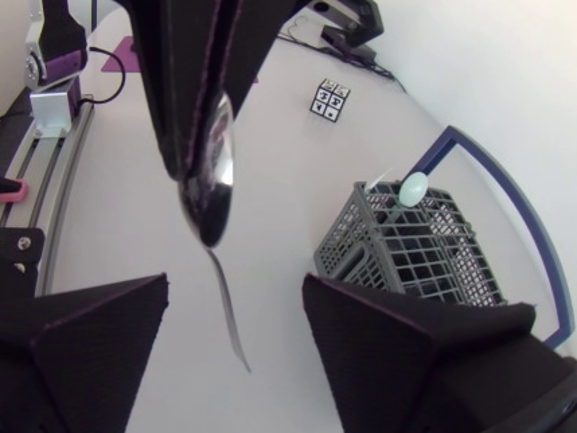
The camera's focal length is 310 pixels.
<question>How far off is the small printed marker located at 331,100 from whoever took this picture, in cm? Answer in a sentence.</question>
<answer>The small printed marker located at 331,100 lies at roughly 57.6 centimetres from the camera.</answer>
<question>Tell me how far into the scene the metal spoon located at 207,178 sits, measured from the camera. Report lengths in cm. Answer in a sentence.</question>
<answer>The metal spoon located at 207,178 sits 6.9 centimetres from the camera.</answer>
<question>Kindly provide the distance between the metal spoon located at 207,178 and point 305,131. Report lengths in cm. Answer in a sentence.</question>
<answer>The segment joining the metal spoon located at 207,178 and point 305,131 has a length of 50.4 centimetres.</answer>
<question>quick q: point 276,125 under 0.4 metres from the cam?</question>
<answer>no</answer>
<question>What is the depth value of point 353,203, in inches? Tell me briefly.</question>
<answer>The camera is separated from point 353,203 by 11.6 inches.</answer>
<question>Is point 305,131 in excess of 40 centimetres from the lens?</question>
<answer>yes</answer>
